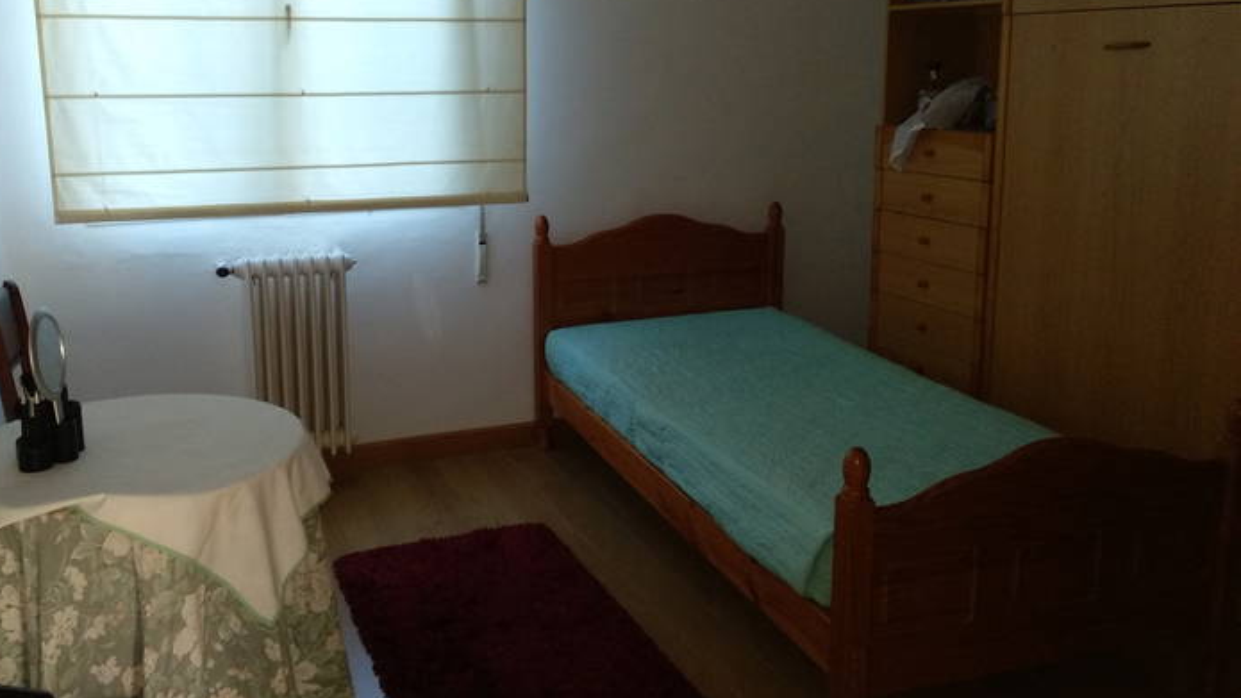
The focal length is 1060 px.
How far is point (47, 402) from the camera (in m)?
1.79
